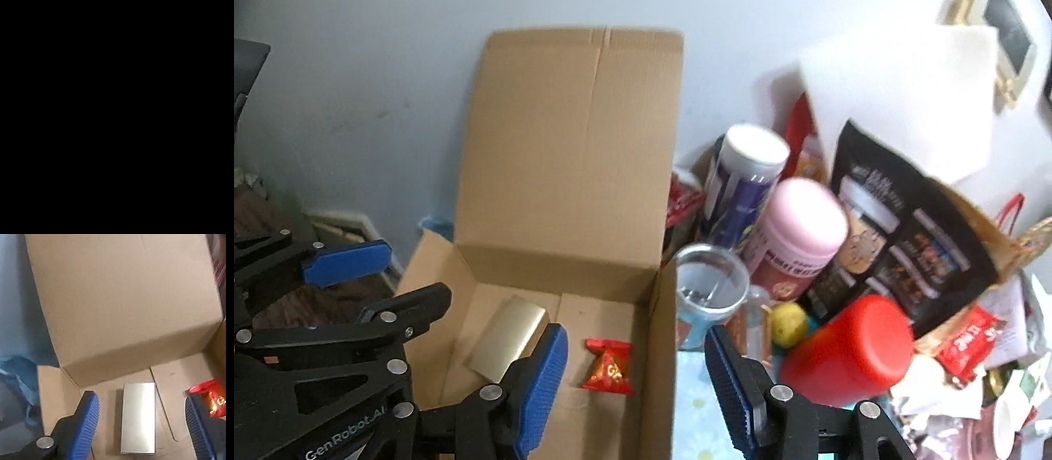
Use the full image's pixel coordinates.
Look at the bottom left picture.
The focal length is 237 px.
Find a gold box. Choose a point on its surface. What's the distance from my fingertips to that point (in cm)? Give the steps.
Where the fingertips would meet: pixel (139, 397), depth ~ 13.1 cm
Gold box: pixel (137, 424), depth ~ 29.0 cm
Forward = object depth - fingertip depth = 29.0 - 13.1 = 15.9 cm
Right of the fingertips ~ -0.2 cm
Down from the fingertips ~ 7.9 cm
Distance = sqrt(forward**2 + right**2 + down**2) = sqrt(15.9**2 + (-0.2)**2 + 7.9**2) = 17.8 cm
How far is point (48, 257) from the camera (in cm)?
25.9
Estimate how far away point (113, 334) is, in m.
0.292
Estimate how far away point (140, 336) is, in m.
0.298
